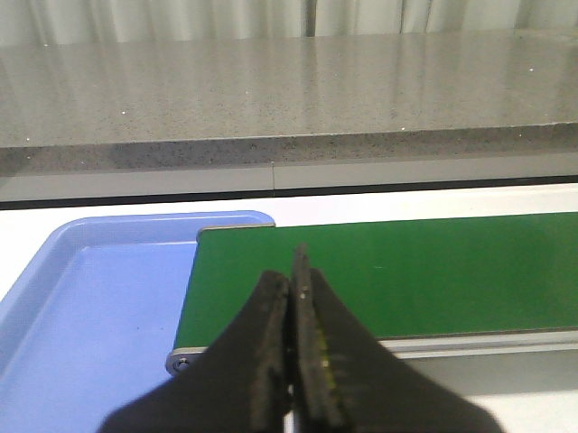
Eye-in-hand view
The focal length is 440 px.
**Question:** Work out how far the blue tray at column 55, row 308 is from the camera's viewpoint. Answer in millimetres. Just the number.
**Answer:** 452

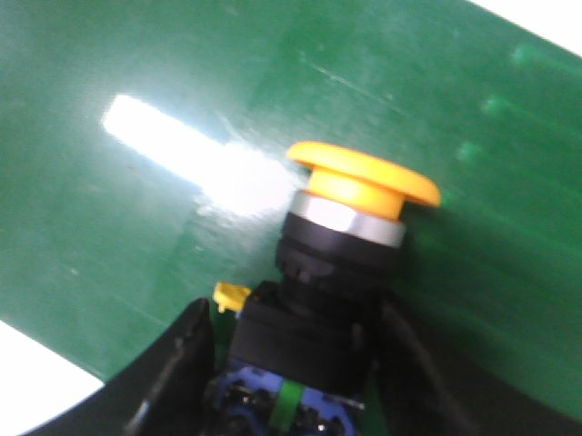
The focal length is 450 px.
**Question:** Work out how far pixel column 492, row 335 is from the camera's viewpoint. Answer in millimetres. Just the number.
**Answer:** 128

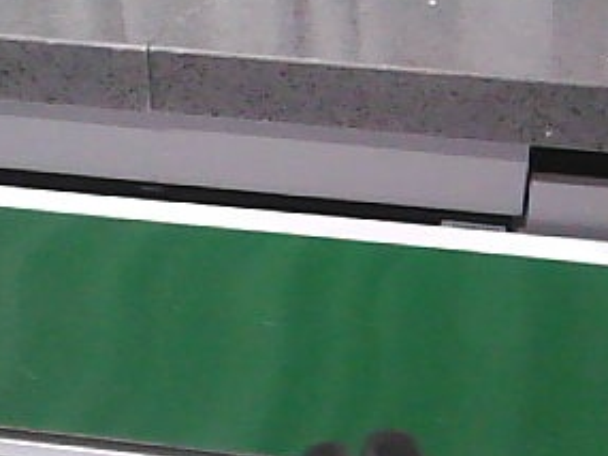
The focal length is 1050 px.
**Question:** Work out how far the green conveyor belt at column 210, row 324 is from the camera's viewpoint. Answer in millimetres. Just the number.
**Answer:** 379

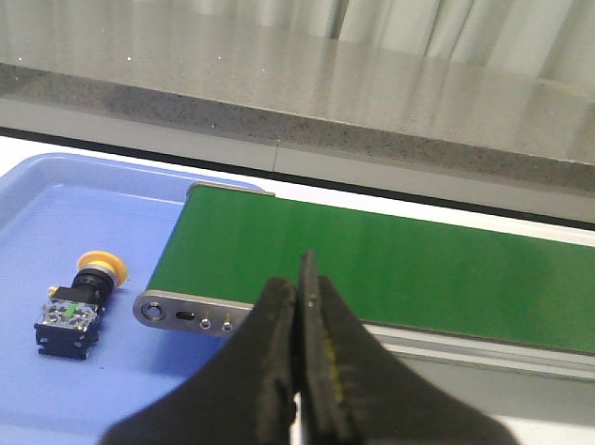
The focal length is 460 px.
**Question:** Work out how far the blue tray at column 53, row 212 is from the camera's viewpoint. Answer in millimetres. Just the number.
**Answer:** 458

